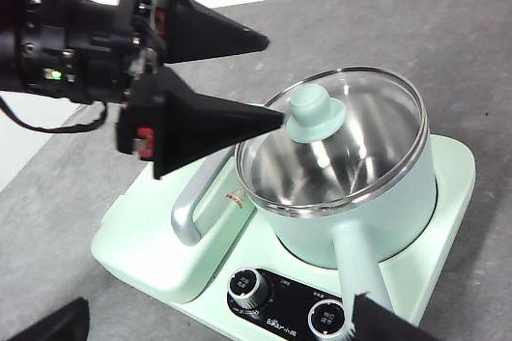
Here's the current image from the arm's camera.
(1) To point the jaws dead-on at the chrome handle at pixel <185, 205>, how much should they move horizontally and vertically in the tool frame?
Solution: It's 3.3 centimeters left and 7.8 centimeters down.
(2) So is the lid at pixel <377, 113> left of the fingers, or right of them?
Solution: That's right.
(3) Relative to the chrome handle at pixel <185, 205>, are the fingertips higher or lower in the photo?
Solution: The fingertips are lower in the photo.
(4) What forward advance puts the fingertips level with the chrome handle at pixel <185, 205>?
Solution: 28.6 centimeters more.
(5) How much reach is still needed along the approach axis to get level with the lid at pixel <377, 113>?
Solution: Looks like 26.5 centimeters.
